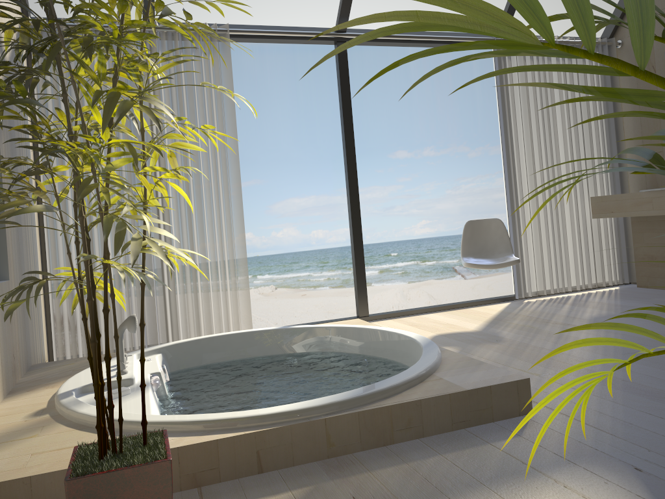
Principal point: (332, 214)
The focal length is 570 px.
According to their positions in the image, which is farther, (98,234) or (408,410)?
(98,234)

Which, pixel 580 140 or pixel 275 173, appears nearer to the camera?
pixel 580 140

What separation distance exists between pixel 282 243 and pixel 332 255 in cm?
132

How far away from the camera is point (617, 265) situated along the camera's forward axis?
480 centimetres

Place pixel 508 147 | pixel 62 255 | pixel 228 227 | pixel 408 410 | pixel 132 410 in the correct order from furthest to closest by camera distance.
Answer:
pixel 508 147
pixel 228 227
pixel 62 255
pixel 132 410
pixel 408 410

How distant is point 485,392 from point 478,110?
13791 millimetres

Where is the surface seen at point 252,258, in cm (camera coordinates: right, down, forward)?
(-197, 107, 1425)

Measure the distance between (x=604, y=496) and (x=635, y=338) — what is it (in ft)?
6.04

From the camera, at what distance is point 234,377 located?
2.79m

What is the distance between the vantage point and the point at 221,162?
3.80 metres

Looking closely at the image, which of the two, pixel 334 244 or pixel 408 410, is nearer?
pixel 408 410

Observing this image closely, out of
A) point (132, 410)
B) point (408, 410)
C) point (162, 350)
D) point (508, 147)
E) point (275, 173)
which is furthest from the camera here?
point (275, 173)

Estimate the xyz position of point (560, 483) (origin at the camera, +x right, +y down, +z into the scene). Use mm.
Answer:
(589, 695, 1488)

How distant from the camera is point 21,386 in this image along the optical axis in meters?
2.52

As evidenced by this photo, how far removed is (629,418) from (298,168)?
1296 cm

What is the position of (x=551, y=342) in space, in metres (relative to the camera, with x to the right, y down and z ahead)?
(1.16, 0.68, 3.05)

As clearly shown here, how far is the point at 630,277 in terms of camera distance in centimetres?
484

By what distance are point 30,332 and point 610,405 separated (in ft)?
8.95

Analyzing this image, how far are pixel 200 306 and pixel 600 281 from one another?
128 inches

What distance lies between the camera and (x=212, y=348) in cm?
317

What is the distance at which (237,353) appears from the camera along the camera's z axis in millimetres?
3200

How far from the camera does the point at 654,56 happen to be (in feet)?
15.1

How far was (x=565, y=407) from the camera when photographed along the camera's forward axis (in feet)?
6.71
